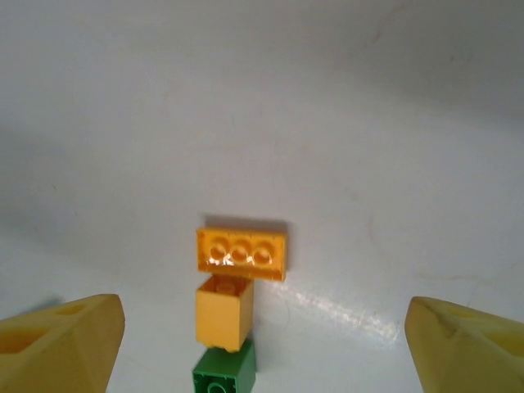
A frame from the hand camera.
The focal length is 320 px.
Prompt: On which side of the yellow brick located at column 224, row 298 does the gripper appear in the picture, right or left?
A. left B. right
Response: B

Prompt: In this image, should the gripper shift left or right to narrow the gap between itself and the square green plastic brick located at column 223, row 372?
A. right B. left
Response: B

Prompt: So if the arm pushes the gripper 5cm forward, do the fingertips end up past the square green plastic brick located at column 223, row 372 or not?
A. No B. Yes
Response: A

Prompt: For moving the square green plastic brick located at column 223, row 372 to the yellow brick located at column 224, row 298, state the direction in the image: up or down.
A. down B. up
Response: B

